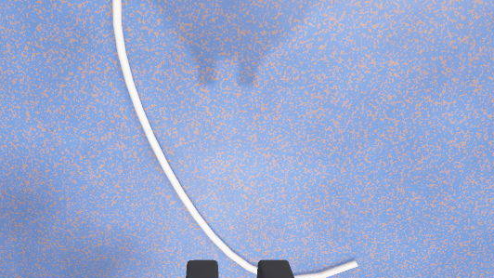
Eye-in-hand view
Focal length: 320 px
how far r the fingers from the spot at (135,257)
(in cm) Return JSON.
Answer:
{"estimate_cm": 14.1}
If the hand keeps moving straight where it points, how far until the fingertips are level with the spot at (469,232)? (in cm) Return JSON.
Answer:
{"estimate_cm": 9.8}
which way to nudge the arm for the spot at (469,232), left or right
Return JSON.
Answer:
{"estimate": "right"}
